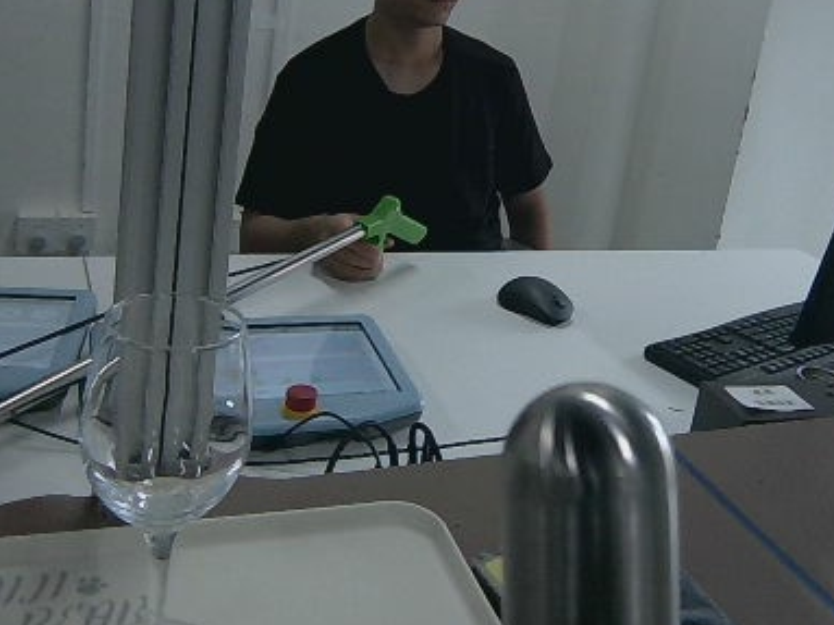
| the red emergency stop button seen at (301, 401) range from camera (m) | 0.926 |
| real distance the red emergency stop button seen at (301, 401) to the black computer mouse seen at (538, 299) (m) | 0.473 |
